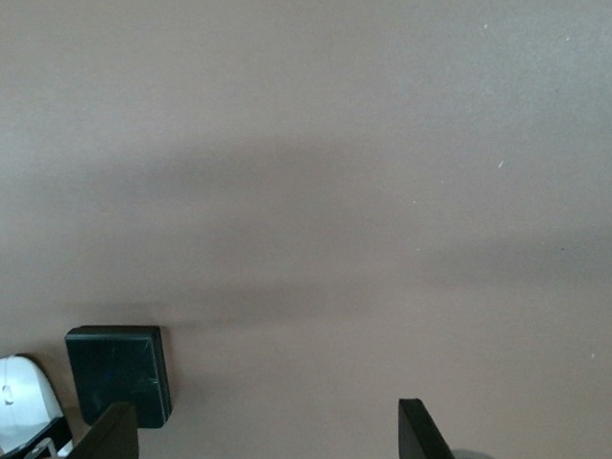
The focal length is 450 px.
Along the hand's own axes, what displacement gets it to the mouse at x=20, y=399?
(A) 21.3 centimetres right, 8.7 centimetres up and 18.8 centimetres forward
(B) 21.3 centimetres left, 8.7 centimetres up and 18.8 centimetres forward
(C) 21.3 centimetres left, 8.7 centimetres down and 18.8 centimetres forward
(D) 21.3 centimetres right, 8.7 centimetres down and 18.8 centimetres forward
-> C
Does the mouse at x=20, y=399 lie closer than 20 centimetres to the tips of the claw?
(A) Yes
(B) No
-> B
